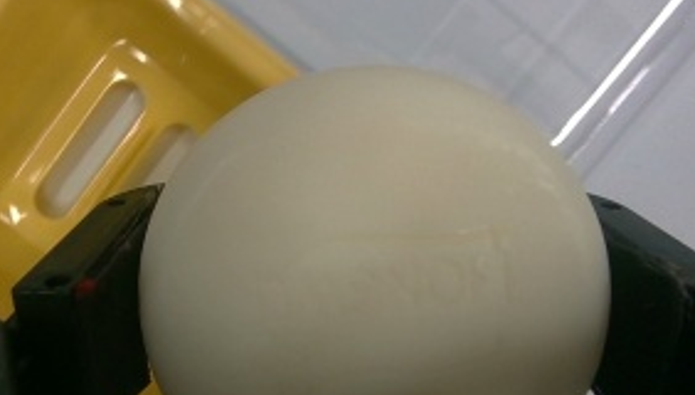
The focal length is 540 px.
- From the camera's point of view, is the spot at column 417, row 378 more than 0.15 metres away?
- no
